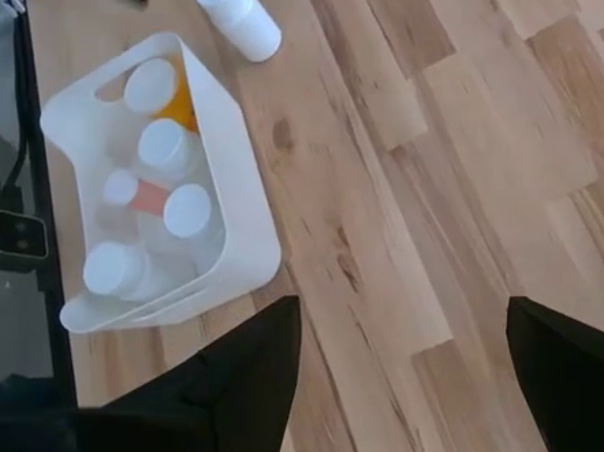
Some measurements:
the shallow translucent white plastic basket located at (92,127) depth from viewpoint ... 0.365 m
fingers to the bottle located at (131,275) forward along the approach axis ... 0.173 m
TCP vertical move in camera frame for the white cap located at (152,83) ... Up
